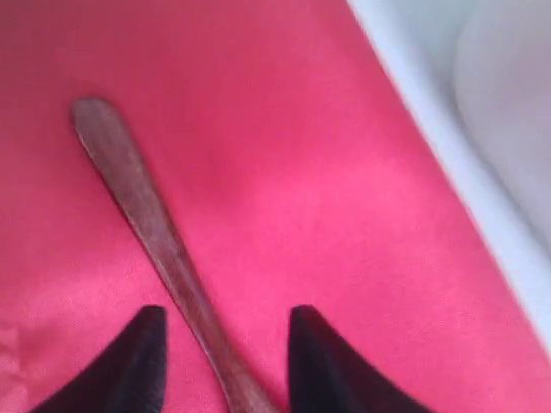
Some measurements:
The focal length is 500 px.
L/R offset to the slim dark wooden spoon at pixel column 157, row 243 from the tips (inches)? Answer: left 0.8
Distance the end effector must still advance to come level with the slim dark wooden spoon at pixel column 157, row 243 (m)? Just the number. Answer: 0.036
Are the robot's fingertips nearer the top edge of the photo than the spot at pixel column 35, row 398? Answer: yes
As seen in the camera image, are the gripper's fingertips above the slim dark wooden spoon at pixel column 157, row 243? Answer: no
